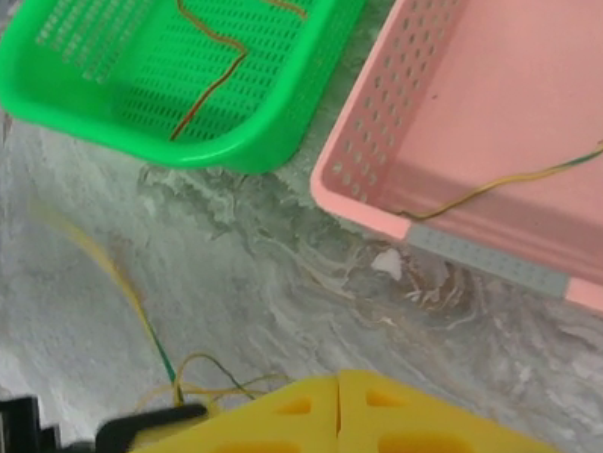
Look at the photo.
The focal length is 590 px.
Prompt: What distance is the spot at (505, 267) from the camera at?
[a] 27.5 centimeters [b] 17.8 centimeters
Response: a

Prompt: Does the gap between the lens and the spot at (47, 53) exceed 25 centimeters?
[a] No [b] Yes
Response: b

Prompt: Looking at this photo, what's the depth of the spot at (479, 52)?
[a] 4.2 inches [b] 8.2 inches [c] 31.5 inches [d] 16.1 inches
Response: d

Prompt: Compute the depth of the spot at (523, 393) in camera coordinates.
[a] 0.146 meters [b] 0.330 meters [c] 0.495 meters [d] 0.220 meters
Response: b

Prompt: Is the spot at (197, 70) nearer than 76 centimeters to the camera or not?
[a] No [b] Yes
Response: b

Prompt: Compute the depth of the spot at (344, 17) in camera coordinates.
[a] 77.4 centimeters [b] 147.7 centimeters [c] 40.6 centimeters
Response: c

